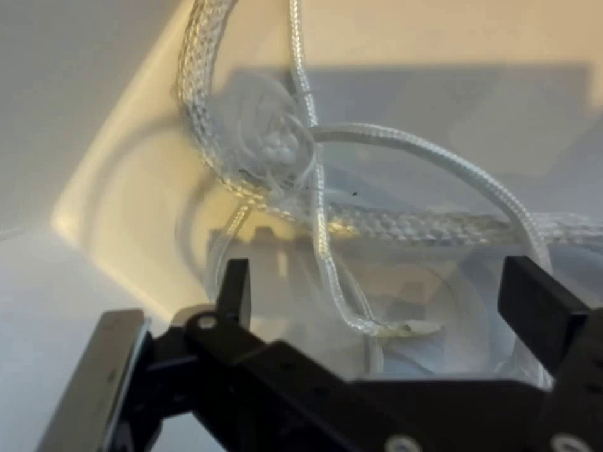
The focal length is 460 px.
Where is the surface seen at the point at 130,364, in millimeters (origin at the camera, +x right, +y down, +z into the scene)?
(-36, 29, 97)

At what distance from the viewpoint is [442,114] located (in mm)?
203

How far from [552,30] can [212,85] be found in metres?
0.15

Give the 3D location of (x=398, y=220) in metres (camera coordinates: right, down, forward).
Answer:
(0.044, -0.003, 0.211)

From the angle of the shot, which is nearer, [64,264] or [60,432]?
[60,432]

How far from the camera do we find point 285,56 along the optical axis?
0.20m

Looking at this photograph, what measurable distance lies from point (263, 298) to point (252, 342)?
12.2cm

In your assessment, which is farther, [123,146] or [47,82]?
[123,146]

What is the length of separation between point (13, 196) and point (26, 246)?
2.6cm

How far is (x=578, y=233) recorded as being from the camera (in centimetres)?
19.7

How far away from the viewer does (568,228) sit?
0.653ft

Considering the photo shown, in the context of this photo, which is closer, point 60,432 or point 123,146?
point 60,432

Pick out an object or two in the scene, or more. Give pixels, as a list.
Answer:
- rope [426, 227]

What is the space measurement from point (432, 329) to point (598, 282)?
77mm

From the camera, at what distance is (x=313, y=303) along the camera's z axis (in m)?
0.23

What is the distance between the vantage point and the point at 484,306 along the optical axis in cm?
22.0

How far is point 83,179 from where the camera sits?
0.717 feet

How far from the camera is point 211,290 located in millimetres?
226
